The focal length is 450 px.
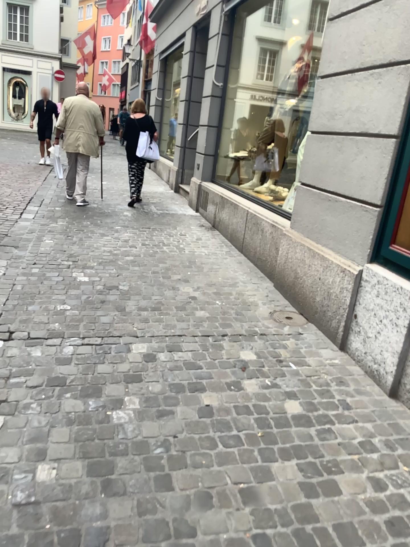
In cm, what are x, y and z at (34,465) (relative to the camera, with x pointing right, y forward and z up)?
(-66, 176, -77)

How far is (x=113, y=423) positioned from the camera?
6.73ft

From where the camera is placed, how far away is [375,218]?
9.01 feet

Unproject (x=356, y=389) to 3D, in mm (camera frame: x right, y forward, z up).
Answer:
(852, 2531, -678)

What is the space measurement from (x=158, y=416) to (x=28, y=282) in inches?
75.9

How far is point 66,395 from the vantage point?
7.25 feet

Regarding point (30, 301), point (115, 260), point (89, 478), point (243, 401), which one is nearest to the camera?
point (89, 478)

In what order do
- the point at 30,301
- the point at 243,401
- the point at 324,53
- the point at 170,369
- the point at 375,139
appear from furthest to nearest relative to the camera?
the point at 324,53 > the point at 30,301 > the point at 375,139 > the point at 170,369 > the point at 243,401

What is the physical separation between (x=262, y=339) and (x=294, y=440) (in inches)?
39.9

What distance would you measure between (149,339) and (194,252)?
2071 millimetres

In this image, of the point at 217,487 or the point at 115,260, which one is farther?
the point at 115,260

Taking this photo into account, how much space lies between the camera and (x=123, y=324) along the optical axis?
3025 millimetres

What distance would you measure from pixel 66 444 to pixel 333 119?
2723 mm

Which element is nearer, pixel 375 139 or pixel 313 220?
pixel 375 139

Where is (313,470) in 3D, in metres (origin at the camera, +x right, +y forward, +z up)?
(0.46, 1.90, -0.85)

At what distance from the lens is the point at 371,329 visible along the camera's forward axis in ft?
8.83

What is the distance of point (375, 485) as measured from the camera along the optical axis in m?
1.84

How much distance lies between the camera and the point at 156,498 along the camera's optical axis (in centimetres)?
167

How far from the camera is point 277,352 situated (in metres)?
2.86

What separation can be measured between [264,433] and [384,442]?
1.84 ft

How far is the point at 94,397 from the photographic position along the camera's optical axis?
222 centimetres

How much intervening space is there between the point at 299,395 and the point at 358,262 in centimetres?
97

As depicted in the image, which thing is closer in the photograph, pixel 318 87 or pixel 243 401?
pixel 243 401
